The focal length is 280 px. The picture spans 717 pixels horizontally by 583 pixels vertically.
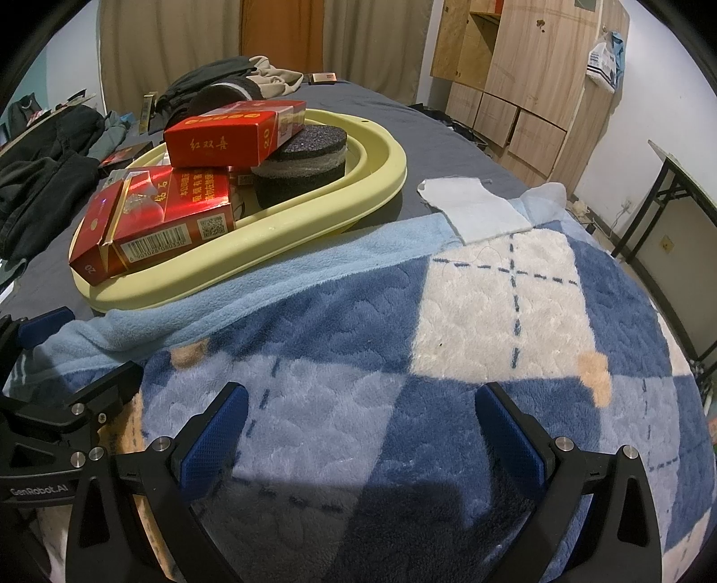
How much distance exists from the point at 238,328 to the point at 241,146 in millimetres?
92

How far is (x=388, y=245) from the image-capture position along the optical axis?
161 mm

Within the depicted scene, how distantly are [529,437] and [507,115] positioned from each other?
1.95 metres

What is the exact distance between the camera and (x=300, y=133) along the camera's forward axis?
0.509 feet

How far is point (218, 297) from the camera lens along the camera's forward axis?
125 millimetres

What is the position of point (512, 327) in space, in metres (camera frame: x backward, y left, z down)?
(-0.132, -0.080, 0.011)

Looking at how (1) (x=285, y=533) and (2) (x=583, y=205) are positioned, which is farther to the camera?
(2) (x=583, y=205)

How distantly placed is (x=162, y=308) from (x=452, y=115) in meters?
2.31

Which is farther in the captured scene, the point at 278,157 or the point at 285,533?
the point at 278,157

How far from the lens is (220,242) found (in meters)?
0.12

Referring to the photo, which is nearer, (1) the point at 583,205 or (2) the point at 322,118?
(2) the point at 322,118

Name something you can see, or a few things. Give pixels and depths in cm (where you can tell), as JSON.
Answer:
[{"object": "wardrobe", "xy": [516, 81]}, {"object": "tray", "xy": [377, 180], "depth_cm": 15.9}, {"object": "puck", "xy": [305, 162], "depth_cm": 14.7}, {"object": "red box", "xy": [220, 139], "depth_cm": 10.9}, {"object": "white cloth", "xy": [475, 209], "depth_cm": 19.3}, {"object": "blue checked blanket", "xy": [493, 314], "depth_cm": 13.7}]

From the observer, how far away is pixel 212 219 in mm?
118

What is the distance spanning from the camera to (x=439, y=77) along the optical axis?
55.93 inches

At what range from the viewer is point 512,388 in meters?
0.11

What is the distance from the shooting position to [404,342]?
0.13 meters

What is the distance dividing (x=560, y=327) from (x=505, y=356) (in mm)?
47

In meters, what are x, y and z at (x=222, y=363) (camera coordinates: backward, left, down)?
(-0.118, 0.066, 0.027)
